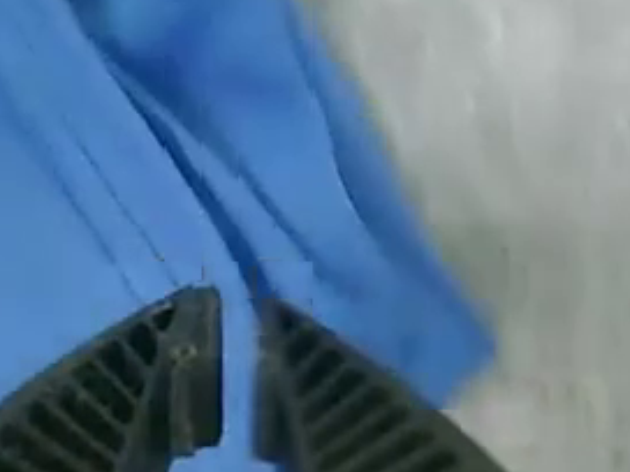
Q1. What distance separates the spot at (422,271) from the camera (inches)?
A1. About 9 in.

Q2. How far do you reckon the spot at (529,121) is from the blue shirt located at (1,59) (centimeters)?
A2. About 11 cm.

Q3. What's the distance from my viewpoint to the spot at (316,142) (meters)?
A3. About 0.21 m.

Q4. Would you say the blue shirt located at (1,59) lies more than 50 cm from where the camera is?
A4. Nope.

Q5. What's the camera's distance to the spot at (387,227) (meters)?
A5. About 0.22 m.

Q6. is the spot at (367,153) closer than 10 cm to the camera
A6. Nope.

